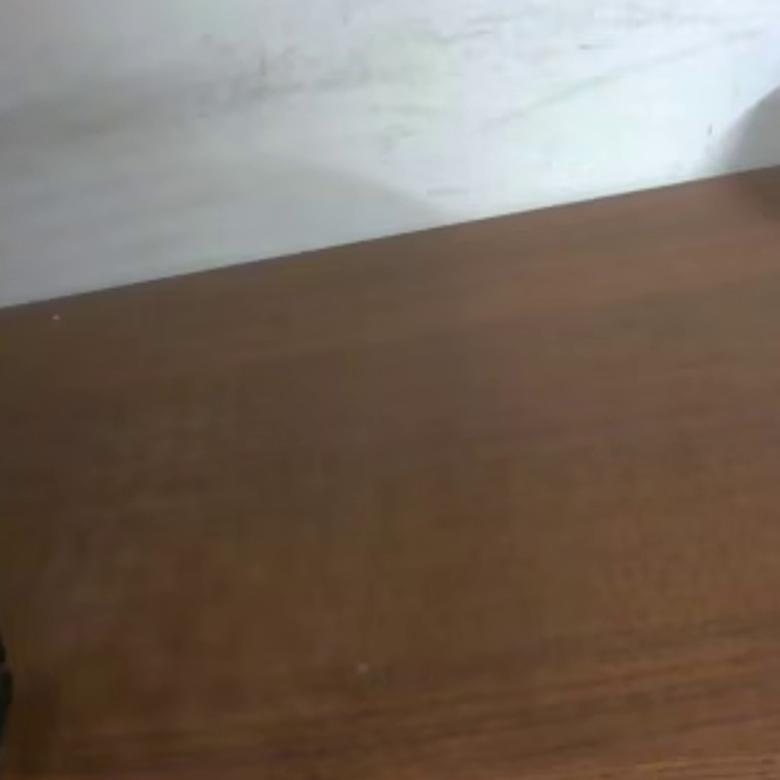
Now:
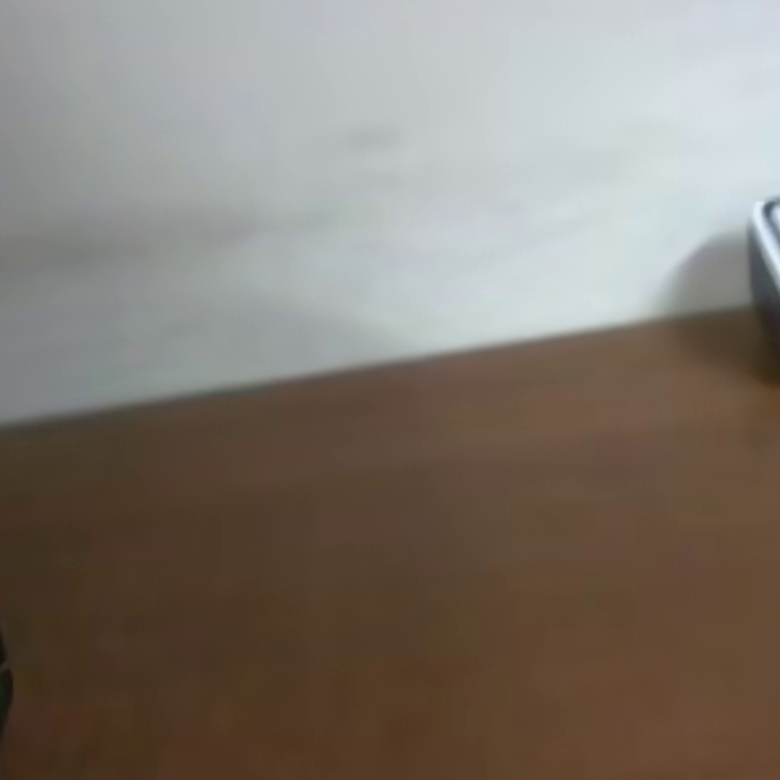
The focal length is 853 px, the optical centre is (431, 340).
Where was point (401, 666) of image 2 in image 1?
[436, 530]
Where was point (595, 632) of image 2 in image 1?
[644, 493]
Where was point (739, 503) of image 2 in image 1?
out of view
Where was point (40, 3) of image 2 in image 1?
out of view
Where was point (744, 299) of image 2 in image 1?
out of view
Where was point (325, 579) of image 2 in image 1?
[356, 445]
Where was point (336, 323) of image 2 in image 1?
[367, 189]
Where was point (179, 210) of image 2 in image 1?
[196, 69]
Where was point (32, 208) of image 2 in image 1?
[42, 72]
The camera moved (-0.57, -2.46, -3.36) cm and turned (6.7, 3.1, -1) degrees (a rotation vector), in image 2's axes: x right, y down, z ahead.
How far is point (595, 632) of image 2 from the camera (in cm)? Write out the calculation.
Match in image 1: (644, 493)
Lens distortion: small
With the camera's turn undone = (644, 493) rotated by (-6.7, -3.1, 1) degrees = (597, 600)
Shift in y = 600 - 632 = -32 px
Pixels from centre = 600 - 340 = 260 px
Depth = (focal length * move down - pixels from centre * move ahead) / shift = (853 * (-2.46) - 260 * (-3.36)) / (-32) = (-2098.38 - (-873.6)) / (-32) = -1224.78 / (-32) = 38.3 cm
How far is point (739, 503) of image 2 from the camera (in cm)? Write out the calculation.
Match in image 1: out of view, so can't triangulate
Estimated depth: about 43.7 cm
